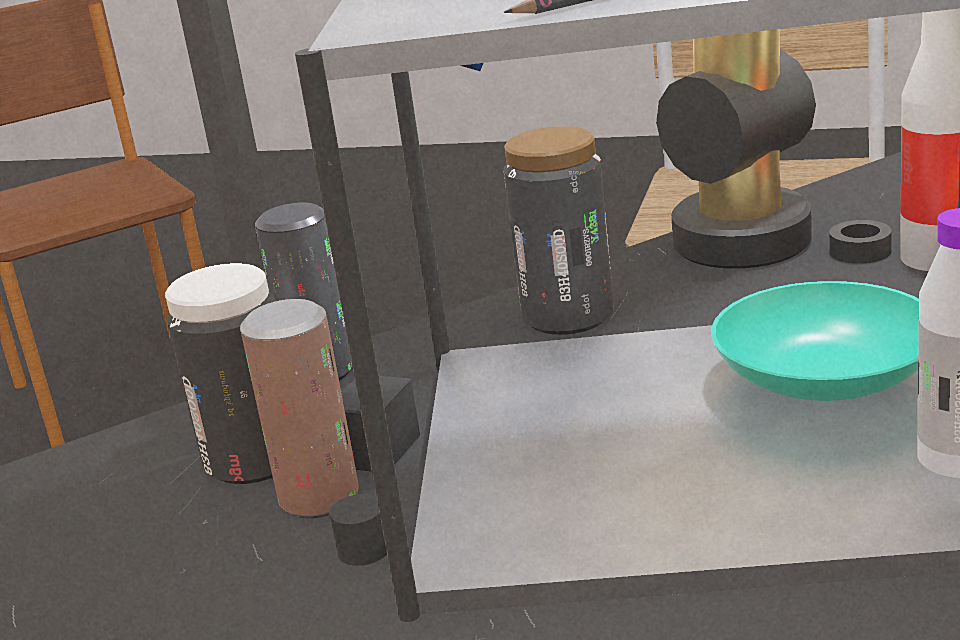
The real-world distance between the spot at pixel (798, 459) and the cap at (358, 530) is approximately 27 centimetres.
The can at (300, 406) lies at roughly 82 centimetres from the camera.
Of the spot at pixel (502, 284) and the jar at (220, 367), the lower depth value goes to the jar at (220, 367).
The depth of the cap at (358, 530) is 79 centimetres.
